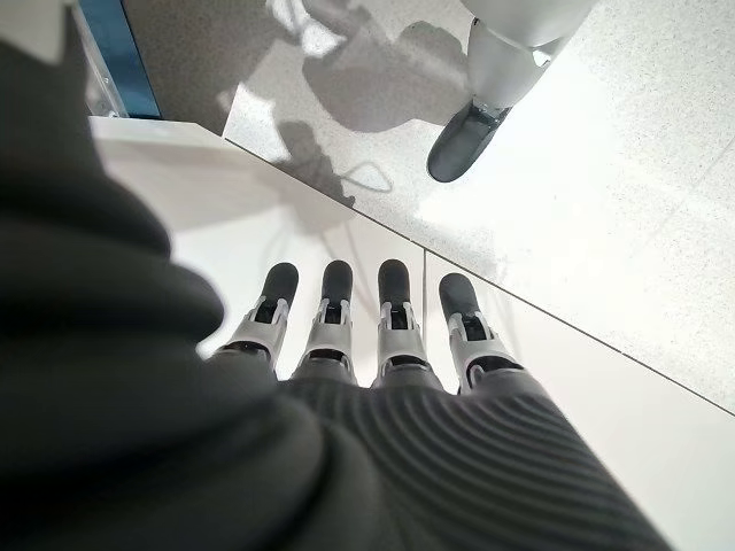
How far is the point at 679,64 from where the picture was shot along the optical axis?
0.417 m

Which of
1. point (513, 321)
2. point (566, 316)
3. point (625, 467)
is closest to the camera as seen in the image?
point (625, 467)

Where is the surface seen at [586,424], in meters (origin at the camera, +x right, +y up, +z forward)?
(0.206, -0.122, 0.281)

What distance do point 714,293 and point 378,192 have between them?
1.733 ft

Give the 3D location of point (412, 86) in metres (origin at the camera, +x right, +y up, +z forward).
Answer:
(0.108, 0.277, 0.495)

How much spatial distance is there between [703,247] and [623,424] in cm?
36.6

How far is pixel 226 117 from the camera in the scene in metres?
0.563

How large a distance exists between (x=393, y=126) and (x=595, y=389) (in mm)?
425

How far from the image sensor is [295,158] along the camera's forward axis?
56.7 cm

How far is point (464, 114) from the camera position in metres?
0.473

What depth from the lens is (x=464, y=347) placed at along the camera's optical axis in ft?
0.322

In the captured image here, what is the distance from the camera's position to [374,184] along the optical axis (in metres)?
0.555

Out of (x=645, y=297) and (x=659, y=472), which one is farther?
(x=645, y=297)

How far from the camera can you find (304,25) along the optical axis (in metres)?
0.500

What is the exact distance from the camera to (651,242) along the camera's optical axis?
1.628 ft

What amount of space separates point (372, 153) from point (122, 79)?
33.6cm

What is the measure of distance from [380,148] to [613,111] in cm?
31.5

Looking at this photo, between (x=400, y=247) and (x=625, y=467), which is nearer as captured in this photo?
(x=625, y=467)

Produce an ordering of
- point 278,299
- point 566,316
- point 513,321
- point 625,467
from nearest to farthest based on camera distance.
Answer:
point 278,299, point 625,467, point 513,321, point 566,316

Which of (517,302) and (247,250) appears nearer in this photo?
(247,250)

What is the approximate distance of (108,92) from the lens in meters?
0.352

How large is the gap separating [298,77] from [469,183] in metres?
0.309

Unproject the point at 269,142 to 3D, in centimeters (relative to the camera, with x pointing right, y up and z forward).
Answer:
(-11.4, 22.4, 56.7)
